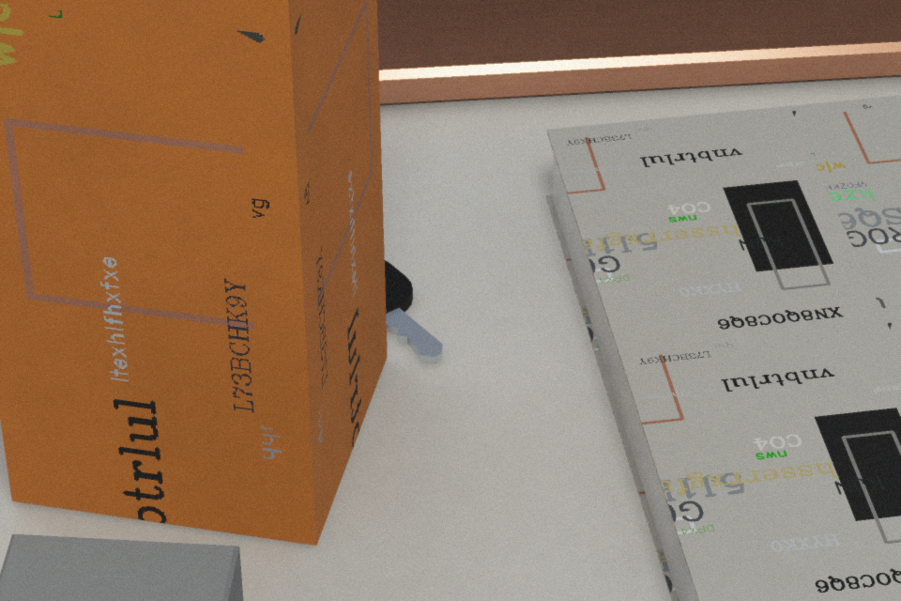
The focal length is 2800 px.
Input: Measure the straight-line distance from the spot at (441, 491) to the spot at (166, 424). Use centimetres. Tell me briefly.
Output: Estimated: 7.1 centimetres.
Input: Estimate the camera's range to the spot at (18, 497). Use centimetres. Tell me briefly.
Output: About 66.5 centimetres from the camera.
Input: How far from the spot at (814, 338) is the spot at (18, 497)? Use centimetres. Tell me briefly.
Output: I get 19.5 centimetres.
